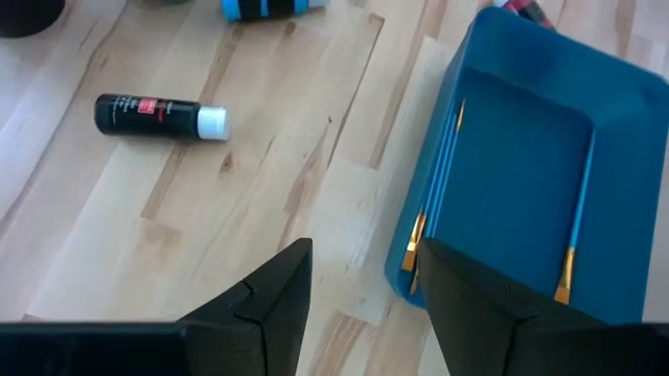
In real life, the paint bottle at pixel (131, 115) is about 99mm long.
The real-world distance between the white cap at pixel (212, 126) and the paint bottle at pixel (131, 115) is approximately 62mm.
As far as I can tell, the paint bottle at pixel (131, 115) is 263mm from the camera.
The width of the white cap at pixel (212, 126) is 22mm.
Side to side, the width of the paint bottle at pixel (131, 115) is about 29mm.
The blue rectangular tray at pixel (566, 119) sits 346mm from the camera.
